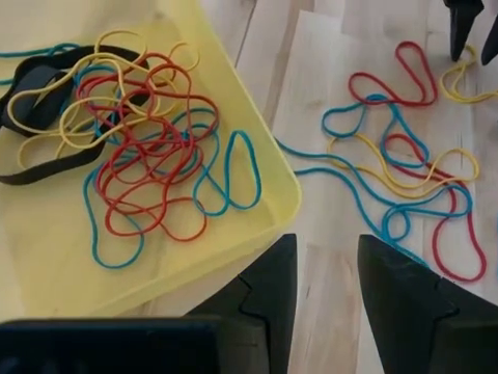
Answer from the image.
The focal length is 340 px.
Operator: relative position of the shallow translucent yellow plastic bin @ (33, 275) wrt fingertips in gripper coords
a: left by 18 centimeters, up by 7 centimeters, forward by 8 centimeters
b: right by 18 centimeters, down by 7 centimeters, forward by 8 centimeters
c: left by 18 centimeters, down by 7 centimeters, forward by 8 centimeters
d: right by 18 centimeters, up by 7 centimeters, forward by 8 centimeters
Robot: c: left by 18 centimeters, down by 7 centimeters, forward by 8 centimeters
